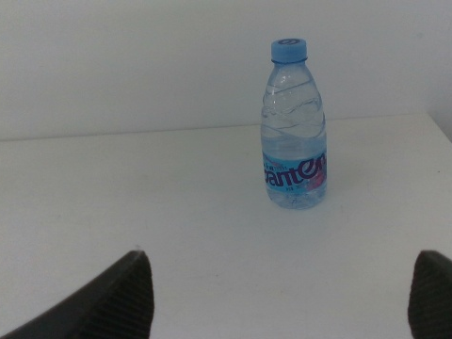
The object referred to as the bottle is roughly 16.4 cm long.
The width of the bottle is 5.9 cm.
